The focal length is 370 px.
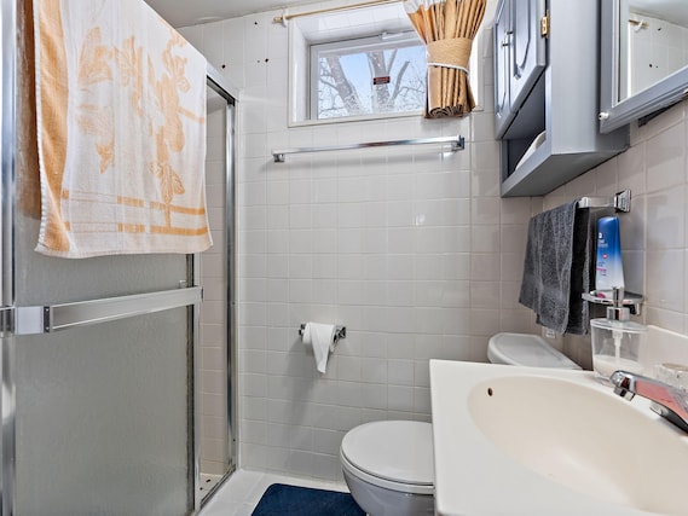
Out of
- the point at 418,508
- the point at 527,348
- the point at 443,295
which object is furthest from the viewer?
the point at 443,295

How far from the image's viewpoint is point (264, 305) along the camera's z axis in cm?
171

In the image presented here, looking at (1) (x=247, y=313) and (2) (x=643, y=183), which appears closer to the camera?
(2) (x=643, y=183)

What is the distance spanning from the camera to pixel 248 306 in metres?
1.73

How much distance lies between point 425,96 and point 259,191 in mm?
859

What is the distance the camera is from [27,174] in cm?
80

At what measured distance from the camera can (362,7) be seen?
161 cm

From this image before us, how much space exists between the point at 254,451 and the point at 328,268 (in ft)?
3.08

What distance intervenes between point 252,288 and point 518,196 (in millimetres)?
1222

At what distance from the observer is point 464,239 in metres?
1.54

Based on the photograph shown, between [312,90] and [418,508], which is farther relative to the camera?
[312,90]

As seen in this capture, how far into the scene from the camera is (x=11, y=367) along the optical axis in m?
0.78

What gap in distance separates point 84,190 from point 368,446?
1160 millimetres

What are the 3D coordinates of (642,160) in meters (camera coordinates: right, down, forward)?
(0.64, -0.21, 0.80)

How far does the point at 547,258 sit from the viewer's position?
1090mm

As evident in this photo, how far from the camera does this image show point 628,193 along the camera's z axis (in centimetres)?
85

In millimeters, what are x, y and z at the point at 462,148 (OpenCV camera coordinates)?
(485, -450, 1515)

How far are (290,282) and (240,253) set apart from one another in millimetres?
284

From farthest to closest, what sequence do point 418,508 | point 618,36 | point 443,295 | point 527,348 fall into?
point 443,295
point 527,348
point 418,508
point 618,36

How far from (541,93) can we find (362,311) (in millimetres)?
1023

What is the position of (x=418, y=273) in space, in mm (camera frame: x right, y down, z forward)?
(319, 67, 1574)

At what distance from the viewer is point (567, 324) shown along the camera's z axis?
94 centimetres

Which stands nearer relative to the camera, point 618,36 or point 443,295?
point 618,36
